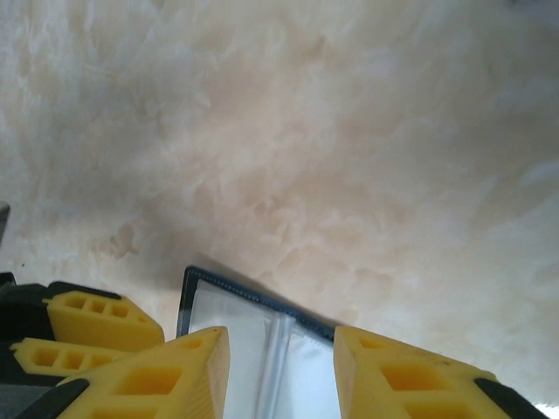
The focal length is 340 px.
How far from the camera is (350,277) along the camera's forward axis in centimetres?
17.1

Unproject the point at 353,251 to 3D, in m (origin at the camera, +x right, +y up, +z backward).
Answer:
(0.036, -0.019, -0.170)

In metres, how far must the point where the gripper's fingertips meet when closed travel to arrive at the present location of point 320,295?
0.092

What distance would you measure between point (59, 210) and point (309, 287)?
307 millimetres

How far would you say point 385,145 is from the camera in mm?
158

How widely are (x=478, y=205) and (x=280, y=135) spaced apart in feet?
0.341

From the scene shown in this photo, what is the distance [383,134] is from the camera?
0.158m

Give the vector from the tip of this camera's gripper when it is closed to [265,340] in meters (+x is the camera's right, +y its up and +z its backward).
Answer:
(-0.009, -0.037, -0.100)

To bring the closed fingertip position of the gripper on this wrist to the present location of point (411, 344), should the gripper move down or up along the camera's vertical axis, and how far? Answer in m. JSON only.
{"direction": "down", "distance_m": 0.024}

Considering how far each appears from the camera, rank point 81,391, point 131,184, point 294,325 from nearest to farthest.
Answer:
1. point 81,391
2. point 294,325
3. point 131,184

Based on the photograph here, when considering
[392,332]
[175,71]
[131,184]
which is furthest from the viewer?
[131,184]

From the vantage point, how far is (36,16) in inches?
14.59

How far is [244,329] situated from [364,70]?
0.505 ft

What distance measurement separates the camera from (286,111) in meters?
0.188

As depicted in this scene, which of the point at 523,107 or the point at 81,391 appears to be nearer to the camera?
the point at 81,391

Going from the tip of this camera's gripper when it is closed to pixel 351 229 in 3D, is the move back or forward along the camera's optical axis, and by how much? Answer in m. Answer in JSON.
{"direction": "forward", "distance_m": 0.076}

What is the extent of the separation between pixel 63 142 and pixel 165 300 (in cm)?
21.2

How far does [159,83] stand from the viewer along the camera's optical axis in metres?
0.252

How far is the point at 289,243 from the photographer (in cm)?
19.2

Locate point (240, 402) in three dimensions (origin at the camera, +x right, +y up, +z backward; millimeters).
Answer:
(-24, -118, -212)

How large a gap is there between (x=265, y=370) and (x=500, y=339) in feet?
0.389

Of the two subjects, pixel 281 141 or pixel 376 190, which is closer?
pixel 376 190

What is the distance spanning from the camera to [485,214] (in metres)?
0.136

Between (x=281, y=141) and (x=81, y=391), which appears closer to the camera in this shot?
(x=81, y=391)

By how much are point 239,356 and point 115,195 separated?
0.589 feet

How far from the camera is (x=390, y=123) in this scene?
156mm

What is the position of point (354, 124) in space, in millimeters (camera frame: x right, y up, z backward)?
(36, 43, -166)
